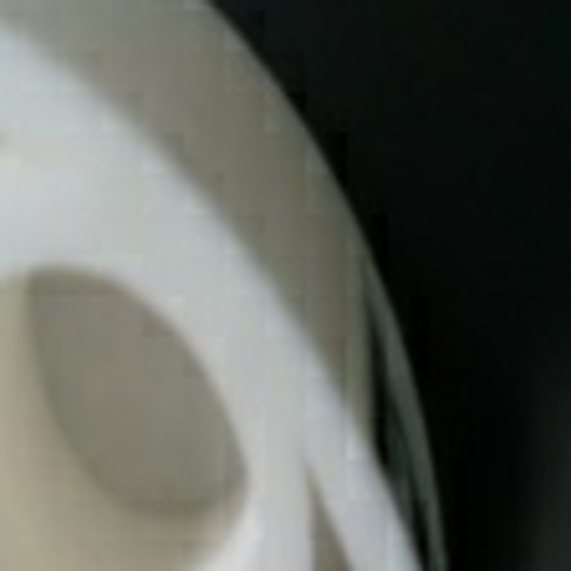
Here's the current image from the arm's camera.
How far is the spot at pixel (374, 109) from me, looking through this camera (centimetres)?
8.4 centimeters

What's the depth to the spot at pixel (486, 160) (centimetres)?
8.4 centimeters

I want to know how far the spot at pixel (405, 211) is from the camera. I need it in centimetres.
8.6 centimeters

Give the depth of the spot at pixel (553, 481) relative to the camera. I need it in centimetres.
9.1 centimeters

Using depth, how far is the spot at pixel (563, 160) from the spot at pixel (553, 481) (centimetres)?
2.2 centimeters

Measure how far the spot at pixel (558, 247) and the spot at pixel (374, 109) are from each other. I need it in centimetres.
2.2 centimeters

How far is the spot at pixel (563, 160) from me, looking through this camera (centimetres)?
8.3 centimeters

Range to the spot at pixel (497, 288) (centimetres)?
8.7 centimeters

